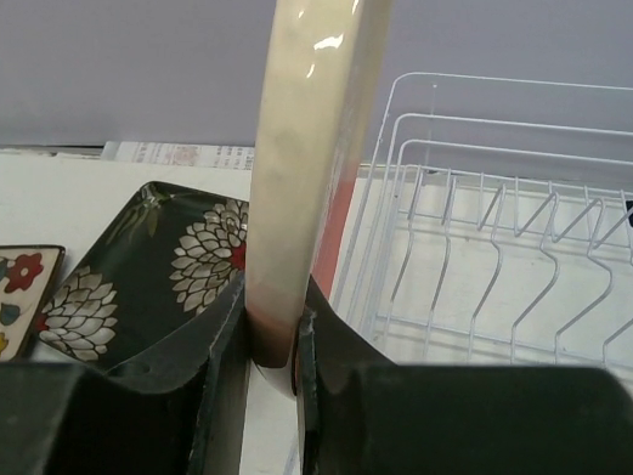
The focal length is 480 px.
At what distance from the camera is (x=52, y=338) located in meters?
0.385

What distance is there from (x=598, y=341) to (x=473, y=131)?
0.211 metres

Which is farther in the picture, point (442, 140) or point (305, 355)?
point (442, 140)

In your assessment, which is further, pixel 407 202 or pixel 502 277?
pixel 407 202

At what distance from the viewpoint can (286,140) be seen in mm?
86

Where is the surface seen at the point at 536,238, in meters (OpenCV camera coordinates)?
(0.198, 0.001, 0.436)

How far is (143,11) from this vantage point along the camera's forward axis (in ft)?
1.455

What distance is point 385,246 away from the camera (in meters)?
0.445

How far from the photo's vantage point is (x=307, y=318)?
0.342 ft

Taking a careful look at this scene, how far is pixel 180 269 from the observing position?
1.436 ft

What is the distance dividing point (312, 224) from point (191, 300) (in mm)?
345

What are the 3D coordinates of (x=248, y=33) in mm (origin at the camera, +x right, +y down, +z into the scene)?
(-65, -194, 446)

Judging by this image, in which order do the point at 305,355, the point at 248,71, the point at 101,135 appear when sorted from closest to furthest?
the point at 305,355 < the point at 248,71 < the point at 101,135

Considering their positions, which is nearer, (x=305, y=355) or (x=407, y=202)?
(x=305, y=355)

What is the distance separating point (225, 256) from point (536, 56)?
0.327 metres

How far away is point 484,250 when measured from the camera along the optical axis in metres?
0.433

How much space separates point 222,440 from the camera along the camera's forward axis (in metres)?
0.081

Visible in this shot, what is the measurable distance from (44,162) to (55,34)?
16.0cm

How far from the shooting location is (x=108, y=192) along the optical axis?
524mm

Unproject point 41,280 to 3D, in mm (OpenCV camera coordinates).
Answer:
(-259, 40, 435)

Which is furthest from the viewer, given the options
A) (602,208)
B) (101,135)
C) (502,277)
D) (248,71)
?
(101,135)

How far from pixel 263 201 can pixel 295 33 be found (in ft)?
0.103

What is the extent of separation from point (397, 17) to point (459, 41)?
0.192 feet
